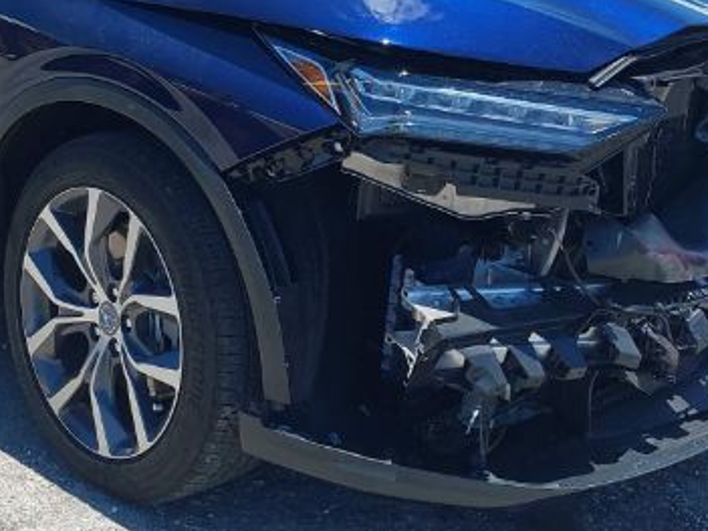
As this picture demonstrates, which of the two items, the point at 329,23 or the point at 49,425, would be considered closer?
the point at 329,23

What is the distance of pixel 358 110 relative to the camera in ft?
8.38

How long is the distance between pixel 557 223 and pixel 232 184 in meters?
0.65

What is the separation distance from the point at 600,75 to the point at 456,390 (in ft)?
2.20

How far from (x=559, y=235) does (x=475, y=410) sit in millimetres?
394

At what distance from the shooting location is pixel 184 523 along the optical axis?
3159 mm

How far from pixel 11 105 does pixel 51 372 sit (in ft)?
2.15

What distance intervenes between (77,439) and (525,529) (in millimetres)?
1072

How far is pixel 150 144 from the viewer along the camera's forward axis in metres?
2.91

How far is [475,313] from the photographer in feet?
8.70

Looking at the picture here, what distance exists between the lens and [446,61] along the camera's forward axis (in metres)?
2.59

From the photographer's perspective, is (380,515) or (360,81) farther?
(380,515)

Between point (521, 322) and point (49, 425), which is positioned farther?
point (49, 425)

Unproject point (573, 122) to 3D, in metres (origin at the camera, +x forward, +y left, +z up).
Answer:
(2.59, -0.42, 0.27)

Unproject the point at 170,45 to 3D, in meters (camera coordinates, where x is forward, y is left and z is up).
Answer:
(2.78, 0.39, 0.46)

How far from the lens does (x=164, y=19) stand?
111 inches

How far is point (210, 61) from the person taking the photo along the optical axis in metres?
2.72

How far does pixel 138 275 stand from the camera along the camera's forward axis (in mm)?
2966

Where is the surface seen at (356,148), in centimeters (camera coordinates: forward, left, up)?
(256, 0, 22)

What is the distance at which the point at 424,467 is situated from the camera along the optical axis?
270cm

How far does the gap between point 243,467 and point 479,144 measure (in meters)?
0.93
